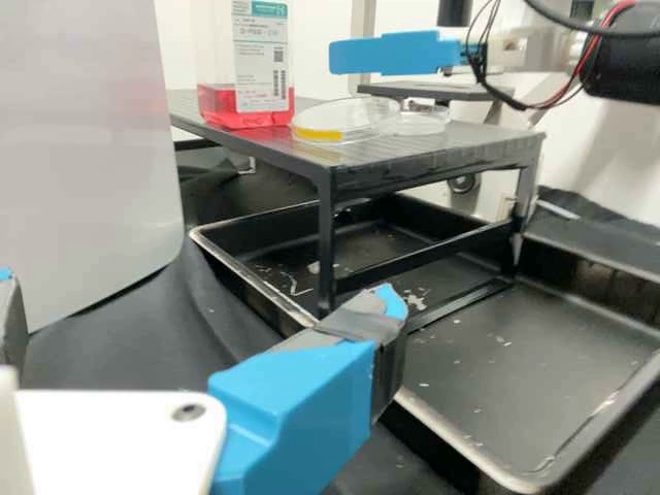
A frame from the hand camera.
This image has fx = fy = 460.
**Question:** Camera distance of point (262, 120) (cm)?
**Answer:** about 40.5cm

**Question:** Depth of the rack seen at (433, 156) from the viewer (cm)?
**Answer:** about 31.6cm

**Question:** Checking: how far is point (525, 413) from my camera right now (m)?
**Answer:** about 0.299m

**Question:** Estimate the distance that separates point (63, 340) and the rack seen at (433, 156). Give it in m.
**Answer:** about 0.305m

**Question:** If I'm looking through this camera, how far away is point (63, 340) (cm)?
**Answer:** about 35.3cm

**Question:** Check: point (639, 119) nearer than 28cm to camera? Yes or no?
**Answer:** no

